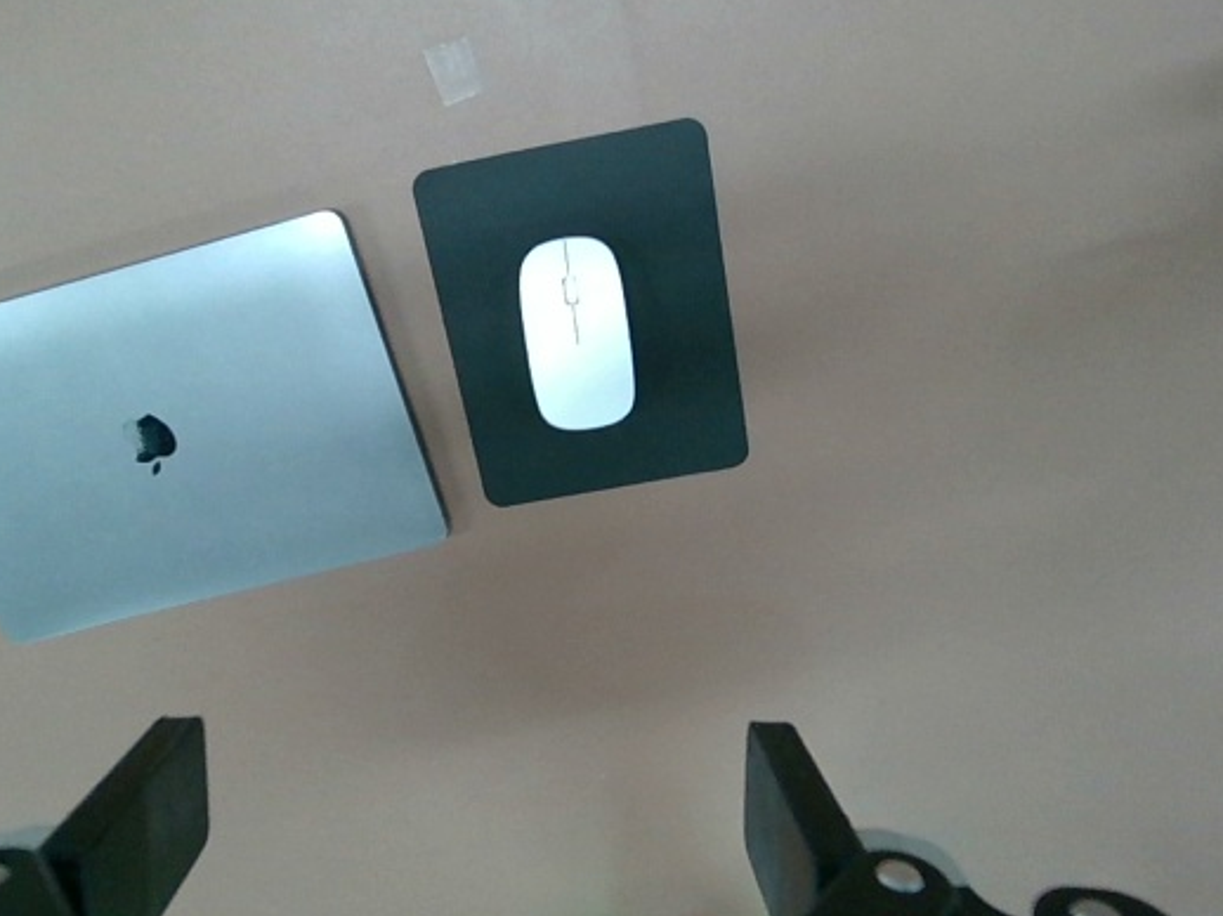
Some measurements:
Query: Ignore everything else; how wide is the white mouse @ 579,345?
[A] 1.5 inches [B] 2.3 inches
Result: B
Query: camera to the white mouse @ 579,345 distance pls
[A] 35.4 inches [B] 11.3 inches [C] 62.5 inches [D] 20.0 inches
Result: D
